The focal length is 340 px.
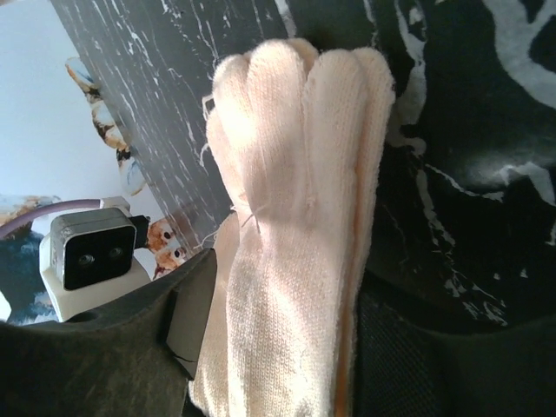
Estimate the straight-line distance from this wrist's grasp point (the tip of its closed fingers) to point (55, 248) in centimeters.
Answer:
13.3

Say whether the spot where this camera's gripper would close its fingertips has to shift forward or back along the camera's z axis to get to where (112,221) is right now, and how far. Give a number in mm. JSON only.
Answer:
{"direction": "forward", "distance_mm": 58}

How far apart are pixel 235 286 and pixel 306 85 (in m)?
0.073

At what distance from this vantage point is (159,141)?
1.293 ft

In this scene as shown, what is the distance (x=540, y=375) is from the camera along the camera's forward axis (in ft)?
0.114

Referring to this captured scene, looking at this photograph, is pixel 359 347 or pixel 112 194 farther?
pixel 112 194

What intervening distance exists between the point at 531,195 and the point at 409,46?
47 mm

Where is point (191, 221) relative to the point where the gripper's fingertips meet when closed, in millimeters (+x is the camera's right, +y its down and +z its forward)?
(-117, -7, 321)

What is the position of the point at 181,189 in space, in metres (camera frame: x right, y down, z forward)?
(-0.121, -0.028, 0.423)

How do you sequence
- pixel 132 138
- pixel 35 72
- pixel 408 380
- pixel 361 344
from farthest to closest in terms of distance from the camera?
pixel 35 72, pixel 132 138, pixel 361 344, pixel 408 380

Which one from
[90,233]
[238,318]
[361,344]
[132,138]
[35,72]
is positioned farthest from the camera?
[35,72]

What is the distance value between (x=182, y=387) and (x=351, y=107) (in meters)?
0.089

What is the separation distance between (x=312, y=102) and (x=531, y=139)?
52 millimetres

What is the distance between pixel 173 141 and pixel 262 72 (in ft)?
0.851

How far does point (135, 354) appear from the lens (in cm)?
6.4

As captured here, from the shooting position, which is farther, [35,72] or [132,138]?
[35,72]

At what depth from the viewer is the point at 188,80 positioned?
0.225m

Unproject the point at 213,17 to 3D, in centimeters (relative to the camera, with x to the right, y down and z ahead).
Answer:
(-3.1, -9.2, 15.9)

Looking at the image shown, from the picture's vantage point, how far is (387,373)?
71 mm

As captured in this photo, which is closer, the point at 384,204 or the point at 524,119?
the point at 524,119

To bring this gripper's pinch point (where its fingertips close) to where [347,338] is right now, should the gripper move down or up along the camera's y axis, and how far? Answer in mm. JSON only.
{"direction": "down", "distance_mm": 19}

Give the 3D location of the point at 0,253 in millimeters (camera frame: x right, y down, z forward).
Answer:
(-523, 77, 633)

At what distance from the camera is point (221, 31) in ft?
0.524

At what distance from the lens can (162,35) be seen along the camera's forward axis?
0.744 ft

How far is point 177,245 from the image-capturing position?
0.782 metres

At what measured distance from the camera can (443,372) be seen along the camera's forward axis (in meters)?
0.052

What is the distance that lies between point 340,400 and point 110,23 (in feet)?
1.213
